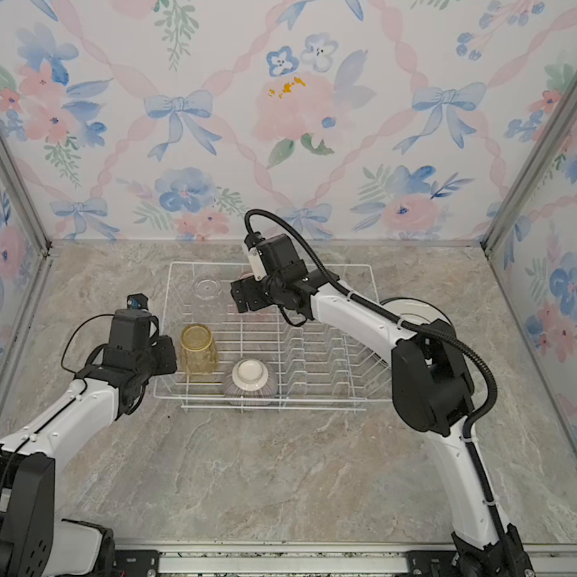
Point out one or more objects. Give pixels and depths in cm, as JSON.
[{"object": "yellow glass cup", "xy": [199, 356], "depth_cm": 92.2}, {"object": "clear glass cup", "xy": [205, 284], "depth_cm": 100.6}]
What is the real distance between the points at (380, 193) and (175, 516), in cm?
85.1
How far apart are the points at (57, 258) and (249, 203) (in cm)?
51.4
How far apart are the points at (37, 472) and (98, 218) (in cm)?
86.2
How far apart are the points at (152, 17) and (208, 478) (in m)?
0.845
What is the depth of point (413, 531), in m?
0.803
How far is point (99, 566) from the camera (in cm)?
66.8
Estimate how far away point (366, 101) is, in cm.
97.1
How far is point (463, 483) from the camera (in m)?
0.630
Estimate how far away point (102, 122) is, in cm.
100.4
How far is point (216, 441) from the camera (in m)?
0.902
